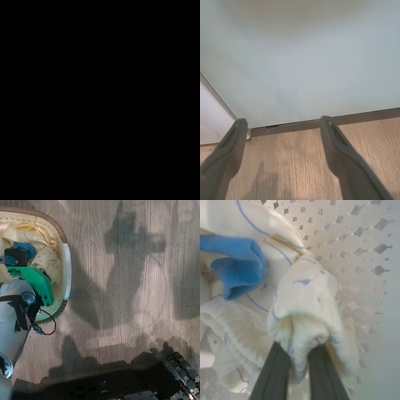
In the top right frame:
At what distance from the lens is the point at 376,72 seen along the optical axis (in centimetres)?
25.4

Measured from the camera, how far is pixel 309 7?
0.539ft

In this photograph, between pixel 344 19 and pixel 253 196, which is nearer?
pixel 344 19

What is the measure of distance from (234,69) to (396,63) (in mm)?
210

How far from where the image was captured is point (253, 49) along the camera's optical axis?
19.5cm

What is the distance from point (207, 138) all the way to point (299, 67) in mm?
280

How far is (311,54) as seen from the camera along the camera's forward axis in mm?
212

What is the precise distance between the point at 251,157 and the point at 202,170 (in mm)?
363

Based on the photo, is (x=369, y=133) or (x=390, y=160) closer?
(x=390, y=160)

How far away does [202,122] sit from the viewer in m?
0.315

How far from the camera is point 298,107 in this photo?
30.7 cm

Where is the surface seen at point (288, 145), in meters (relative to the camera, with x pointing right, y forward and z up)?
(-0.027, 0.414, -0.106)

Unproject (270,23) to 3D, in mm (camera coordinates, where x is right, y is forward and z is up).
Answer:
(-29, 172, 75)

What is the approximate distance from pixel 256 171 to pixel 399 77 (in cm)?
32.9

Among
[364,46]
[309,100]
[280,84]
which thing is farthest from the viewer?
[309,100]

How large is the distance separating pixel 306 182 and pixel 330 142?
312 mm

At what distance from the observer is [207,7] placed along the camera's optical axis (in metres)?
0.150

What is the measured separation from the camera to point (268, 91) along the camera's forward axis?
26.1cm

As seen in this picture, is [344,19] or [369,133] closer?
[344,19]

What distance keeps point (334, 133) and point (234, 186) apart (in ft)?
1.195

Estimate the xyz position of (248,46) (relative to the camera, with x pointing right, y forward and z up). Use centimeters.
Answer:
(-5.6, 19.0, 5.9)

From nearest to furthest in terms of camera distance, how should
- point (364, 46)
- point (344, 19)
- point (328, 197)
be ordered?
1. point (344, 19)
2. point (364, 46)
3. point (328, 197)

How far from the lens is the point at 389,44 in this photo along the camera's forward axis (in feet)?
0.703
